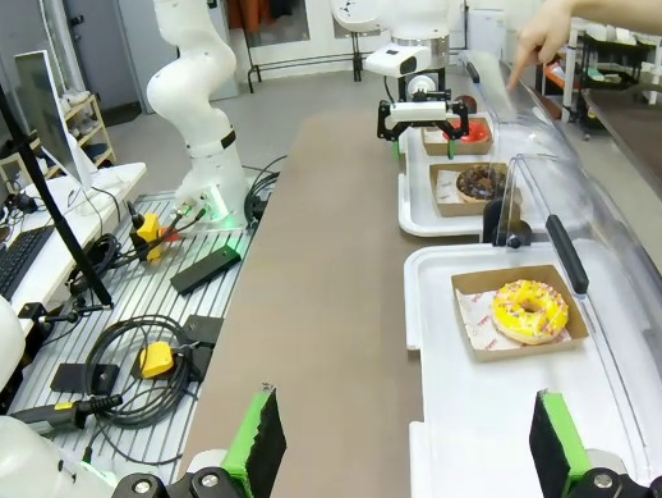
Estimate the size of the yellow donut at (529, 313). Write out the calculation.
True size ≈ 9.3 cm
Edges: (492, 312), (568, 312)
Size in the image = 568 - 492 = 76 px
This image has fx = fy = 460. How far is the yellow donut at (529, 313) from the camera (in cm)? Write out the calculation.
Distance from the camera = focal length × true size / size in the image = 460 × 9.3 / 76 = 56.3 cm
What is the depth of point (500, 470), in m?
0.418
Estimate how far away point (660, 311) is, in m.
0.348
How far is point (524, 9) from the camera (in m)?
3.693
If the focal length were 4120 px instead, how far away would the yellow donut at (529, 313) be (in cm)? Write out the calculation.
Distance from the camera = focal length × true size / size in the image = 4120 × 9.3 / 76 = 504.2 cm
